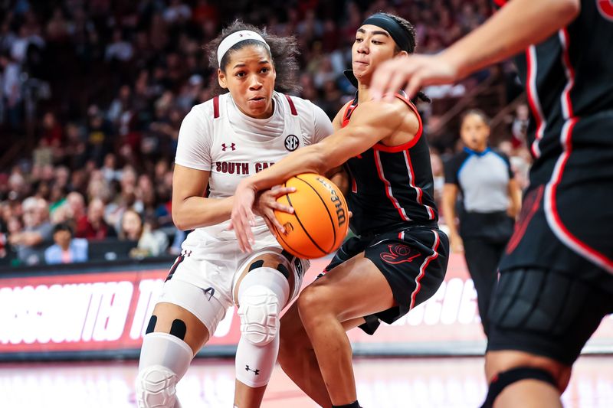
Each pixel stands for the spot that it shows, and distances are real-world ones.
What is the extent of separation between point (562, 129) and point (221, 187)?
6.88 feet

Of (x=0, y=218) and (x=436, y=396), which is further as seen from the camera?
(x=0, y=218)

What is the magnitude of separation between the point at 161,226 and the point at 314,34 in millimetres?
6441

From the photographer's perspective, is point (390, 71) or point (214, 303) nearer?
point (390, 71)

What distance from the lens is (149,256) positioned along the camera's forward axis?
334 inches

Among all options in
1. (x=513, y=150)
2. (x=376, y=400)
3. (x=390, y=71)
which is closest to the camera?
(x=390, y=71)

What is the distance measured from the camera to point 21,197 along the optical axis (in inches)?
520

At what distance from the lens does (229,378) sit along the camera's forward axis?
6.68m

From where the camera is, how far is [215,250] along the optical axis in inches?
150

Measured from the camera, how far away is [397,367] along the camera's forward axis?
6965 millimetres

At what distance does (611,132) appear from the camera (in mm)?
1993

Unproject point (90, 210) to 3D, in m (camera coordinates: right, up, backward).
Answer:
(-3.01, -0.10, -11.10)

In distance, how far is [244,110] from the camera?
3877 millimetres

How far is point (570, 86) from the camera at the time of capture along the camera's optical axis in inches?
82.1

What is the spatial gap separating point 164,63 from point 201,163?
1326 cm

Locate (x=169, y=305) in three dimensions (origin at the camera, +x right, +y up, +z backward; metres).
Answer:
(-0.61, -0.45, -3.55)

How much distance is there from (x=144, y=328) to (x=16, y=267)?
1.78 meters

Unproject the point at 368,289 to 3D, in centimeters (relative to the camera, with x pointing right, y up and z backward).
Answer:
(28, -38, -358)

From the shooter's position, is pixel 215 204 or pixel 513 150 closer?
pixel 215 204

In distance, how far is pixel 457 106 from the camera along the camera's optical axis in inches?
485

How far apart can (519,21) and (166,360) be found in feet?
7.03

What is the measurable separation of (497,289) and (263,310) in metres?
1.45

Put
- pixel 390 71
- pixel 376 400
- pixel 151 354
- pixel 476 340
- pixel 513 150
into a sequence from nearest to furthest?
pixel 390 71 → pixel 151 354 → pixel 376 400 → pixel 476 340 → pixel 513 150
